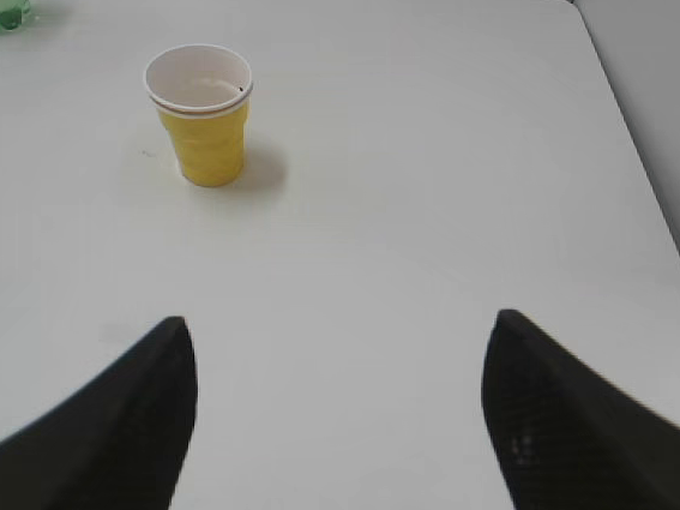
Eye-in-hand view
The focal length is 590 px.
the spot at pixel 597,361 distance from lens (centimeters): 36.8
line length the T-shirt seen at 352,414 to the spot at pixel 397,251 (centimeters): no T-shirt visible
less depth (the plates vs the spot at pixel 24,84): plates not visible
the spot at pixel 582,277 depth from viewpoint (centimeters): 40.6
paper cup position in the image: 200,113
